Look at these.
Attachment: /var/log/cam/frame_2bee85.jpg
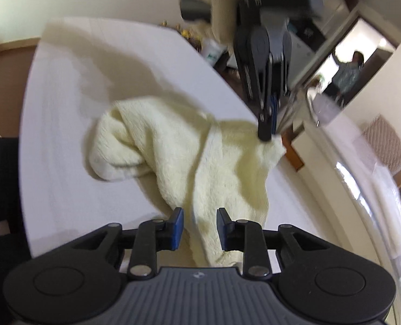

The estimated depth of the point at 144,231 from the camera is 0.085 m.
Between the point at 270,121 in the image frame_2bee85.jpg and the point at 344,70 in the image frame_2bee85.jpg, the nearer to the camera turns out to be the point at 270,121 in the image frame_2bee85.jpg.
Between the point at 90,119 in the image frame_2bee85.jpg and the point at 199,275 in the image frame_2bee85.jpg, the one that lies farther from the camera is the point at 90,119 in the image frame_2bee85.jpg.
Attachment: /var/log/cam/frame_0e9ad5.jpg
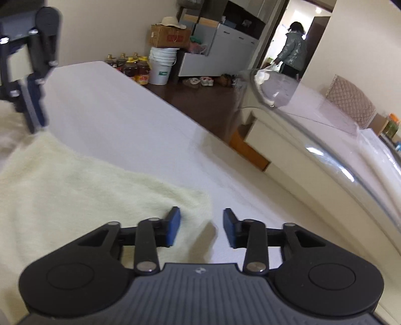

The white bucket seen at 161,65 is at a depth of 1.622 m.
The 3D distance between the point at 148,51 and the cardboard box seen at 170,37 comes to 0.312 m.
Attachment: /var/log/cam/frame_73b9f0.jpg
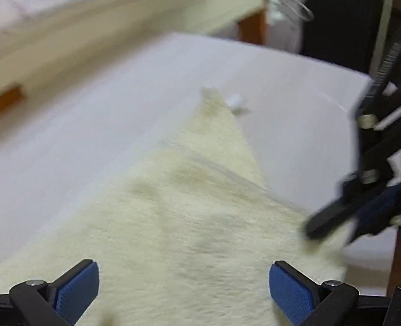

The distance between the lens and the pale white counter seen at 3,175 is 0.246 m.
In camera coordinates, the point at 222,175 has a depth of 0.246 m.
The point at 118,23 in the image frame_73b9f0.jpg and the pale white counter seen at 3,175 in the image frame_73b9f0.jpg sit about 0.278 m from each other.
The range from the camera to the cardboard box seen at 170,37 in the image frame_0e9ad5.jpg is 1.444 m.
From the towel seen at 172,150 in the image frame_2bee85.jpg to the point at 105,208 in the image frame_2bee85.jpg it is 0.075 m.
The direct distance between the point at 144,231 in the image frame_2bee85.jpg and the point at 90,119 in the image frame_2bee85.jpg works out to 0.159 m.
